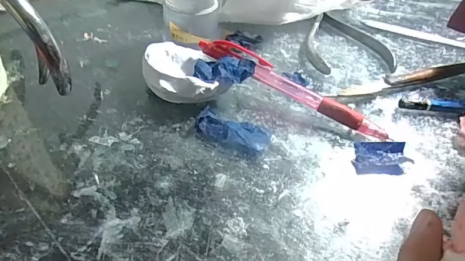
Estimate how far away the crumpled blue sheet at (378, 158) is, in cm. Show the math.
Edge pixels: (351, 161), (413, 161)
Real size ≈ 3.7 cm
Size in pixels = 413 - 351 = 62 px
Focal length ≈ 370 px
Depth = focal length · real size / size in pixels = 370 · 3.7 / 62 = 22.1 cm
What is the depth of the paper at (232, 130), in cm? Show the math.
Edge pixels: (196, 117), (267, 145)
Real size ≈ 4.6 cm
Size in pixels = √((267 - 196)² + (145 - 117)²) = 76 px
Depth = focal length · real size / size in pixels = 370 · 4.6 / 76 = 22.4 cm
